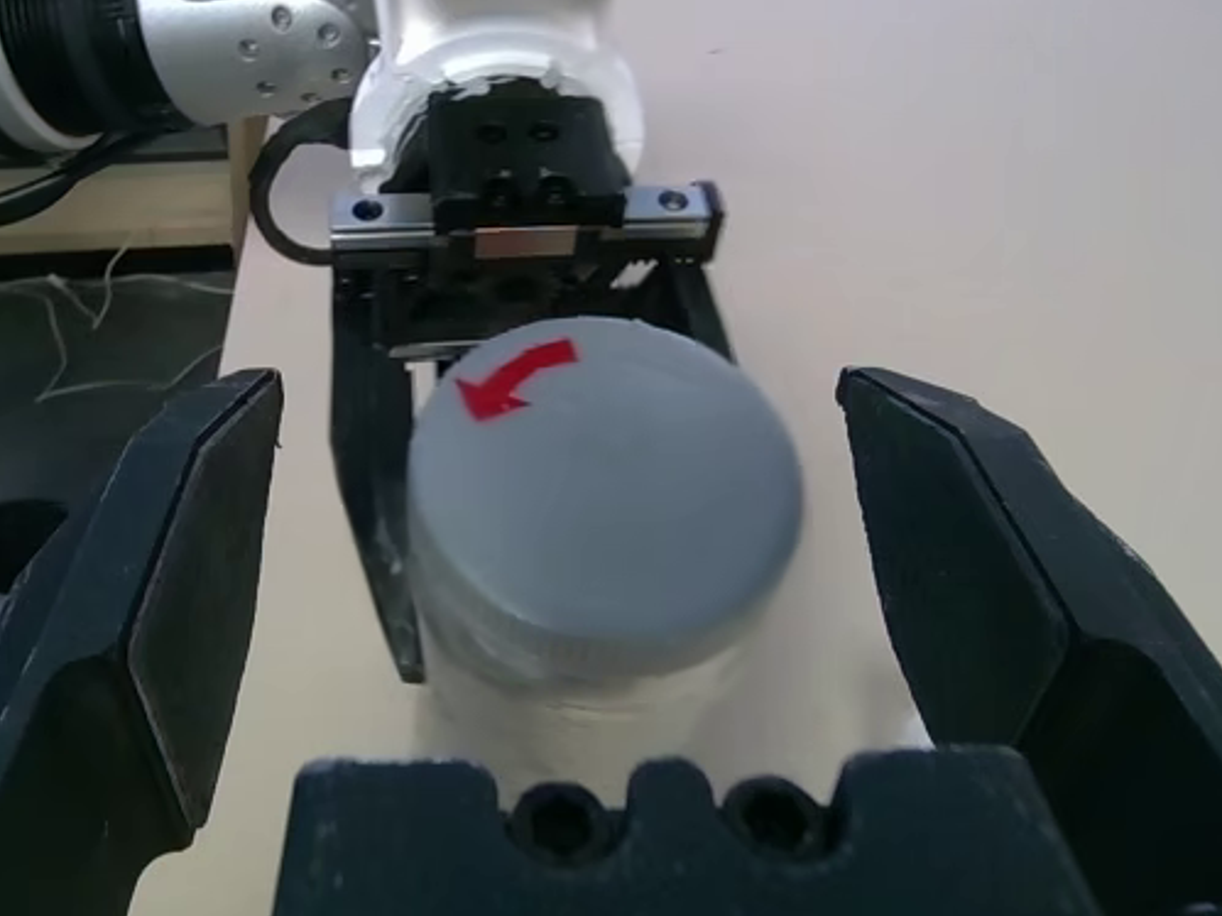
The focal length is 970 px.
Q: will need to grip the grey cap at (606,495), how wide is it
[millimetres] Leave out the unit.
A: 50
